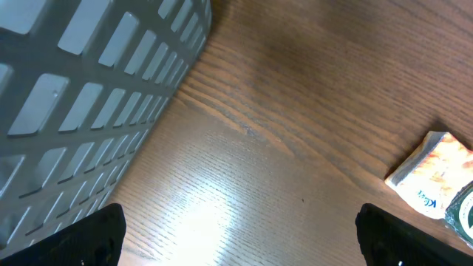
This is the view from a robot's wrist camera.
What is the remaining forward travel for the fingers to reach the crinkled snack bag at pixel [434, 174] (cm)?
12.1 centimetres
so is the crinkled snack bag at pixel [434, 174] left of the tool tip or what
No
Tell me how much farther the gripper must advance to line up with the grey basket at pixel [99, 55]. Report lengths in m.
0.049 metres
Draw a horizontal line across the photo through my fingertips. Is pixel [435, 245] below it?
Yes
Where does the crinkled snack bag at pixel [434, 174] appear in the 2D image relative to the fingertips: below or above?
Above
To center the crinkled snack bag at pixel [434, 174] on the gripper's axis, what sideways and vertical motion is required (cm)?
Right by 19.2 centimetres; down by 6.6 centimetres
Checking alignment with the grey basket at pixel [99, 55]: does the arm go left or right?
Left
